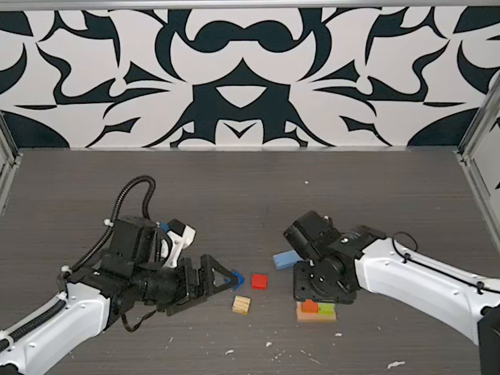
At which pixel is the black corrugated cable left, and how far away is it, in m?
(55, 302), 0.571 m
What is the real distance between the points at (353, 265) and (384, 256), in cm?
4.1
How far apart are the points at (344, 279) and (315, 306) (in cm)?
28.9
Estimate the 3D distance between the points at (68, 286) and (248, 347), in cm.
41.9
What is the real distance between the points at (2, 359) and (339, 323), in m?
0.656
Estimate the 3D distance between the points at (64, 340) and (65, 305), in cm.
4.0
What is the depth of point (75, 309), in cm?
57.6
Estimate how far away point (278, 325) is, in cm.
93.5
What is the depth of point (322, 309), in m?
0.925
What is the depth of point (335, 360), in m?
0.894
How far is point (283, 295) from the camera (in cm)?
96.7
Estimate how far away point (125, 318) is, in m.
0.723
